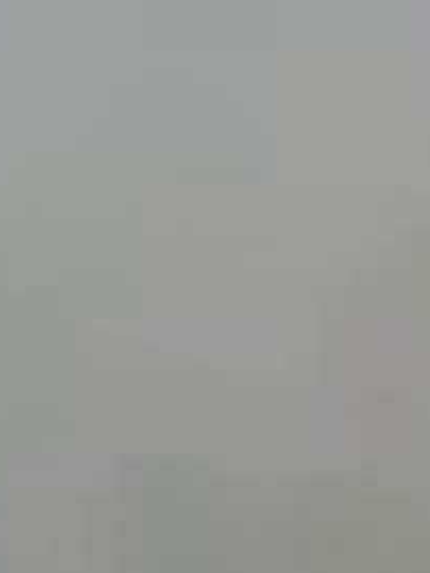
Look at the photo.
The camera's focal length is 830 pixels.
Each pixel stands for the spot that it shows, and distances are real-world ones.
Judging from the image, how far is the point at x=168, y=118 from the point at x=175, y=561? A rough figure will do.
I get 127mm.

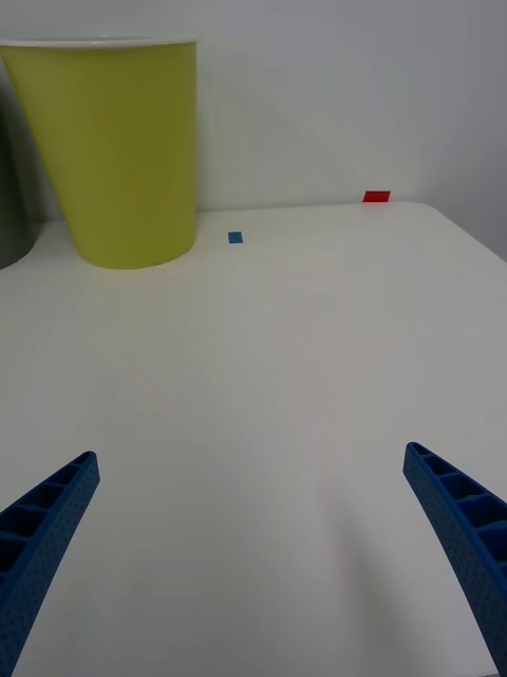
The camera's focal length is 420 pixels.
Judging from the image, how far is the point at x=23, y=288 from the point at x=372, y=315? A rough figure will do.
I get 389mm.

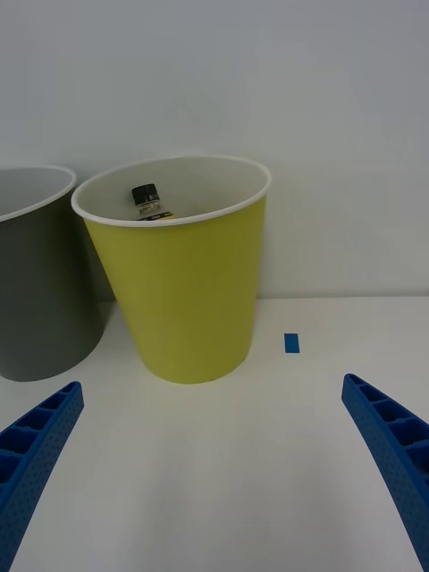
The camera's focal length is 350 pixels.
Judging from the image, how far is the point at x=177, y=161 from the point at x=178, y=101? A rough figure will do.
I get 69mm.

